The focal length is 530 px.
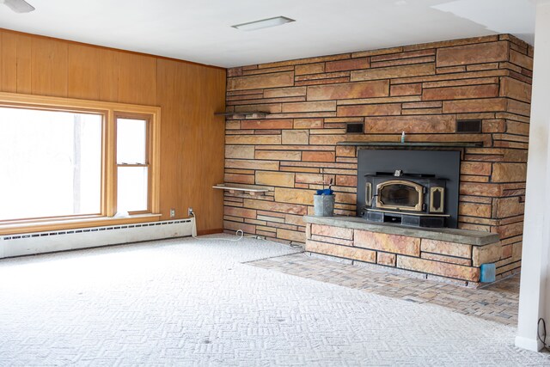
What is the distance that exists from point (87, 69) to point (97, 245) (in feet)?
7.10

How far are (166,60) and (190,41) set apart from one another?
3.83 ft

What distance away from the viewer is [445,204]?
18.6ft

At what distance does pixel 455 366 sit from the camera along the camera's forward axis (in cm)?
322

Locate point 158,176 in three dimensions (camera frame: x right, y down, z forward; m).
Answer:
(-1.58, -0.09, 7.25)

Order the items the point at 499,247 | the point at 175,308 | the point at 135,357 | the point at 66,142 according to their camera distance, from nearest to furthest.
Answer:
the point at 135,357 → the point at 175,308 → the point at 499,247 → the point at 66,142

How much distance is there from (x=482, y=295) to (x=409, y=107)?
2.24 m

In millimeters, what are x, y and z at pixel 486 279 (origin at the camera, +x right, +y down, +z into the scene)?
(2063, 937, 5199)

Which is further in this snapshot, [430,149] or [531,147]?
[430,149]

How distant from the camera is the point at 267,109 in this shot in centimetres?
754

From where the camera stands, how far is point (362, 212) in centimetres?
641

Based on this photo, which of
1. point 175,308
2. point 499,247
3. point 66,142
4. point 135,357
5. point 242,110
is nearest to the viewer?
point 135,357

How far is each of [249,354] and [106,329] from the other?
1082 millimetres

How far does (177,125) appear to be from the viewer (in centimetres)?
746

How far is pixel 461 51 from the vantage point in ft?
18.5

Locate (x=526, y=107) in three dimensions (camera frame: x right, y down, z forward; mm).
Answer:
(2711, -825, 5758)

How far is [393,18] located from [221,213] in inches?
168

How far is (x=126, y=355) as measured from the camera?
3.26m

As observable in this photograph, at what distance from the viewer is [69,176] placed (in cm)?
654

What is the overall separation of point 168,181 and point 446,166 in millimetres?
3720

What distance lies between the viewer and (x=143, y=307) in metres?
4.24

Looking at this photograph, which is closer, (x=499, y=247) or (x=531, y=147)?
(x=531, y=147)
